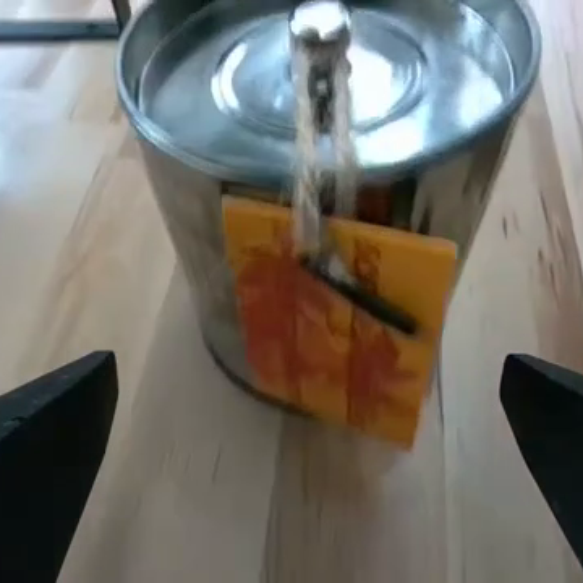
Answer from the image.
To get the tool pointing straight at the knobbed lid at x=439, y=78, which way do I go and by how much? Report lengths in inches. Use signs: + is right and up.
0.8, 2.3

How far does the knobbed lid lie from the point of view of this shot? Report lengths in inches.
3.4

